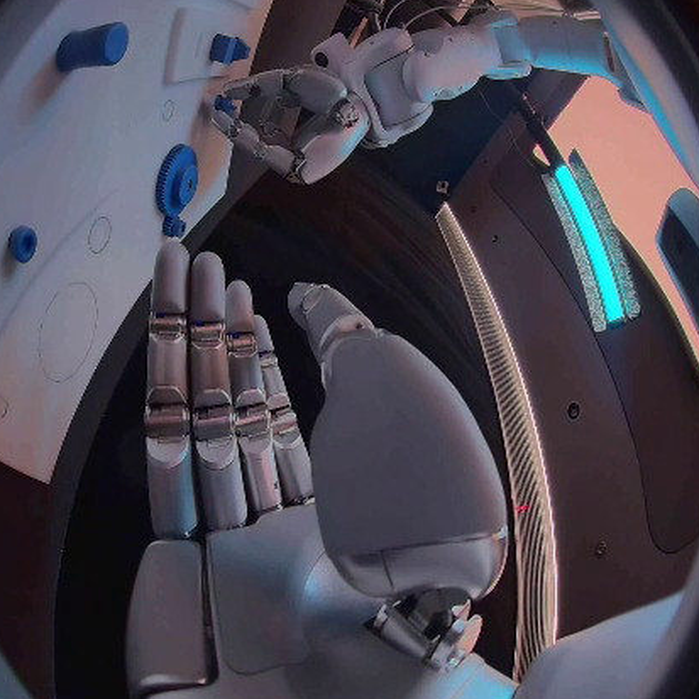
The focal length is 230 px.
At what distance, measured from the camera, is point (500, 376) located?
1.717 m

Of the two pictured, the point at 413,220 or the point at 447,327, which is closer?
the point at 447,327

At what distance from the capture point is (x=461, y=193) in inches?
105.53

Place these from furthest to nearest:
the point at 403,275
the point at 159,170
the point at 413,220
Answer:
the point at 413,220, the point at 403,275, the point at 159,170

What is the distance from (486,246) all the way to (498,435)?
1.597m

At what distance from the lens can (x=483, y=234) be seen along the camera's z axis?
2.239 m

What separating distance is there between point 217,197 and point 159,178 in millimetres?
177

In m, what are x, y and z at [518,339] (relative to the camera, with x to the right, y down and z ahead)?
(1.425, -0.090, 1.641)

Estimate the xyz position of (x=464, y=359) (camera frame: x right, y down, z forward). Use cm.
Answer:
(84.5, 4.9, 156.7)

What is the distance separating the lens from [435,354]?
130.4 centimetres

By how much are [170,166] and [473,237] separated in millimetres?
2907

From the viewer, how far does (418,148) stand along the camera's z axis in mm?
2470

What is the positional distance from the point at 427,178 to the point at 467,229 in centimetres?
80.6

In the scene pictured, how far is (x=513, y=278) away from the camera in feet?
5.864

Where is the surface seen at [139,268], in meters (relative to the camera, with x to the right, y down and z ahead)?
(-0.205, -0.070, 0.160)

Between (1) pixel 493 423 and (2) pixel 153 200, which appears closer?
(2) pixel 153 200

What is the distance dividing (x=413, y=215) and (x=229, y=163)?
249.1 cm

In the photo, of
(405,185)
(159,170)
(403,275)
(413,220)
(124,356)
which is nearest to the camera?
(159,170)

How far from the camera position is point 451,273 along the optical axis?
225.8 cm

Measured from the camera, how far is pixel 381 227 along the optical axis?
164.1 centimetres

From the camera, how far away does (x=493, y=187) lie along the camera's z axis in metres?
2.150

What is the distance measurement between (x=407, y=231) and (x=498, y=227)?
1.067 m

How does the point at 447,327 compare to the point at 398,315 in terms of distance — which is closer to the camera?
the point at 398,315
